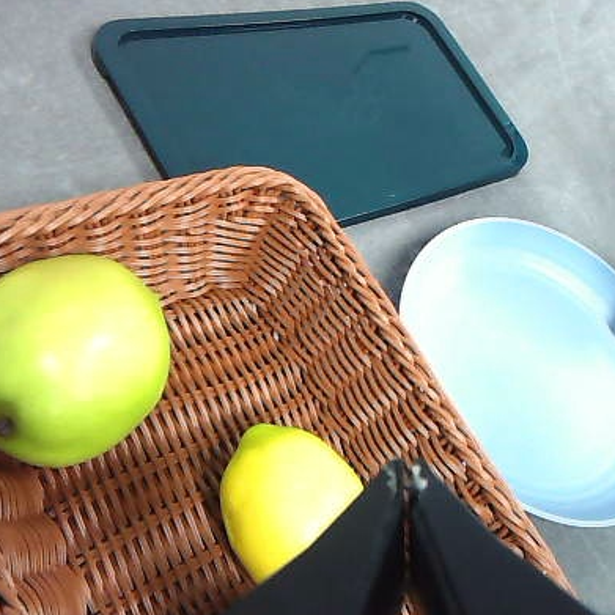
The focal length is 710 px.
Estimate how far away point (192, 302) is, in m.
0.362
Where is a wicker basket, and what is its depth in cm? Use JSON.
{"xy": [349, 340], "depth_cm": 34.9}
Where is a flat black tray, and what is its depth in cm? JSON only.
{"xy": [309, 103], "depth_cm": 46.9}
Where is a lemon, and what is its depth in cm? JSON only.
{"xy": [280, 497], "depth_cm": 27.3}
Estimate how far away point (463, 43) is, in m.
0.580
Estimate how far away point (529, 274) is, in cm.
48.8
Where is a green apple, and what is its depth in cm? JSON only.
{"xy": [58, 359], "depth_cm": 24.7}
